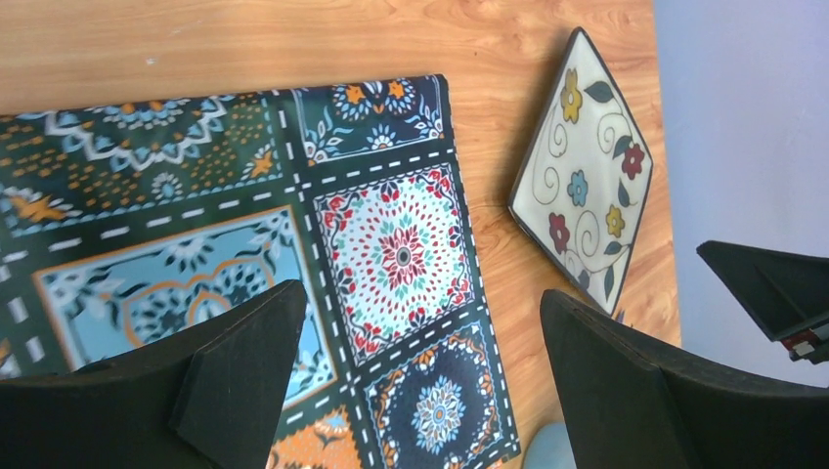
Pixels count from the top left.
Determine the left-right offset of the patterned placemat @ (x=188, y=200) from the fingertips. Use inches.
It's 4.2 inches to the left.

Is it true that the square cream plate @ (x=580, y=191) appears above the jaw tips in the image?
Yes.

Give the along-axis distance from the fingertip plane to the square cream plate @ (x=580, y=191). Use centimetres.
About 21.8 centimetres along the axis.

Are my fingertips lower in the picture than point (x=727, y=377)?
No.

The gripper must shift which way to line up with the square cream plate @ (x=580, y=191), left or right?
I'd say right.

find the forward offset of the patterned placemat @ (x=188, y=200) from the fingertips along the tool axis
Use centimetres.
5.3 centimetres ahead.

